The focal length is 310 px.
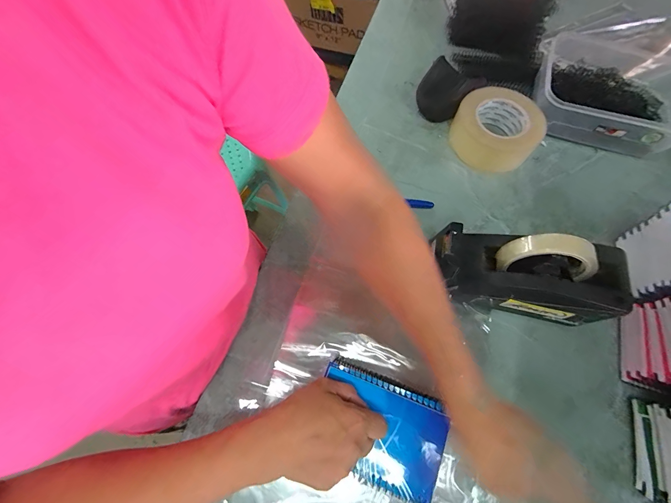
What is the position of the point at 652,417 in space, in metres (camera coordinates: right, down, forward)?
(0.350, 0.184, 0.338)

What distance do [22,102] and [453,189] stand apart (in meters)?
0.479

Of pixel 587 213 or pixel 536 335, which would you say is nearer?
pixel 536 335

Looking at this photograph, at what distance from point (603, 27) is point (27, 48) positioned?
97.3 centimetres

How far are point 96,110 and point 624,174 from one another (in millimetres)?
693

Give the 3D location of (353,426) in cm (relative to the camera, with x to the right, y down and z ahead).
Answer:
(1.5, 14.9, 26.0)

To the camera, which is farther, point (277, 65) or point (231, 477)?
point (231, 477)

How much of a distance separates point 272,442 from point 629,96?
0.766m

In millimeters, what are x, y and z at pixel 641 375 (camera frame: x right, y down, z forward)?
(362, 147, 363)

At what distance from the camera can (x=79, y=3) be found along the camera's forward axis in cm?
11.6

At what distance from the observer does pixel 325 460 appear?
0.814ft

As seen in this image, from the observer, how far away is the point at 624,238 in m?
0.429

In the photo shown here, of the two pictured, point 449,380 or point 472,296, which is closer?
point 449,380

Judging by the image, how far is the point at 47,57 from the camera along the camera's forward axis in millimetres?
116

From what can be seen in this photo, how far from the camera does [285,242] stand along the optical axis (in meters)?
0.443

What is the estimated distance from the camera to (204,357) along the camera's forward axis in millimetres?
319

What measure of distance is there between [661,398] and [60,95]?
22.85 inches

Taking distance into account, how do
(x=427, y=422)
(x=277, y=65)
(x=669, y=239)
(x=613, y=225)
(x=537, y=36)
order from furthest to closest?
(x=537, y=36), (x=613, y=225), (x=669, y=239), (x=427, y=422), (x=277, y=65)

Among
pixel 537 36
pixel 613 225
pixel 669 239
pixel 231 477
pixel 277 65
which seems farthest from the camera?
pixel 537 36

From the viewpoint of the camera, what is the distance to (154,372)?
25.0 cm

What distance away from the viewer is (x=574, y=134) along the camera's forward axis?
0.501 m

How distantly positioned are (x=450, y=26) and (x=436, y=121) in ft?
0.812

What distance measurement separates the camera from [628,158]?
0.521m
